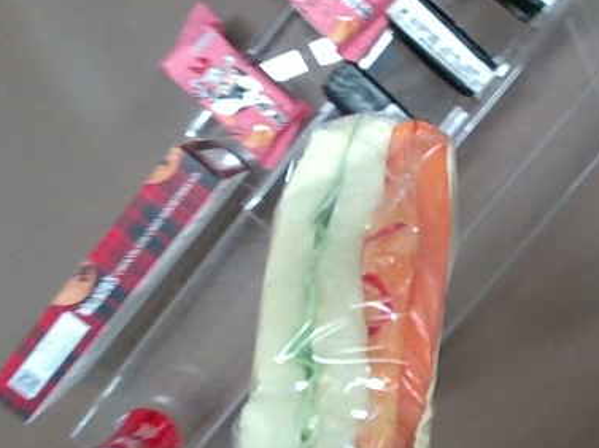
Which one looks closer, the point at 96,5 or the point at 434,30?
the point at 434,30

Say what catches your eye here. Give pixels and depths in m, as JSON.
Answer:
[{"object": "wrapped sandwich", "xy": [348, 351], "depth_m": 0.134}]

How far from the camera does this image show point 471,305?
518 mm

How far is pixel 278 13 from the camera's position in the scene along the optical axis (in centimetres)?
51.2

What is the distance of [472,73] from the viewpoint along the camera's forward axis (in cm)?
35.4

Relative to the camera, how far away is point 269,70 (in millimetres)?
519

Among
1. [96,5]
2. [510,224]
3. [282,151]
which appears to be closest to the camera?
[282,151]

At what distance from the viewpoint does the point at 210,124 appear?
53.4 cm

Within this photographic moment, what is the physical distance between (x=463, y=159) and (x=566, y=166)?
87 millimetres

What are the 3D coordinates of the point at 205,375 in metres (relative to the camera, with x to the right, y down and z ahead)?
(-0.082, 0.137, 0.567)

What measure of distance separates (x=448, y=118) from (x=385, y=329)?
0.374 metres

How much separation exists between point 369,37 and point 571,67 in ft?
0.571

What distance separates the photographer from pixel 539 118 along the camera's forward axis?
0.486 meters

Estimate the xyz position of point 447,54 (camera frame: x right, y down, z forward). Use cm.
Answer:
(8.8, -10.1, 35.5)

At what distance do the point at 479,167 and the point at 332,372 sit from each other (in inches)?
15.93

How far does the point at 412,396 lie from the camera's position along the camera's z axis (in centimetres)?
12.7

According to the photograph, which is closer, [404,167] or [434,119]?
[404,167]

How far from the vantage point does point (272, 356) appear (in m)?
0.137
